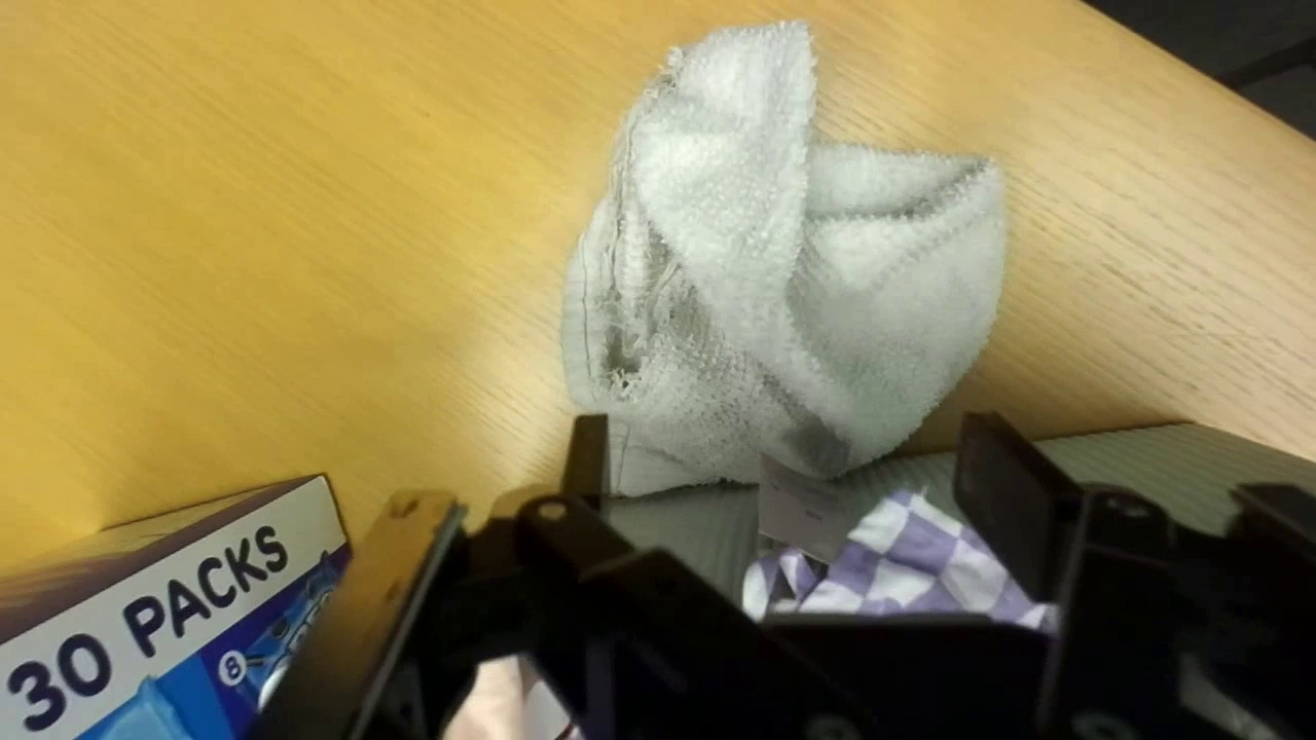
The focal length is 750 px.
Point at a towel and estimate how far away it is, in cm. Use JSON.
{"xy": [719, 258], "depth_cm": 26.5}
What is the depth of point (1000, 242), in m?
0.311
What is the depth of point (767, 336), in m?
0.262
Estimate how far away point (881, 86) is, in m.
0.337
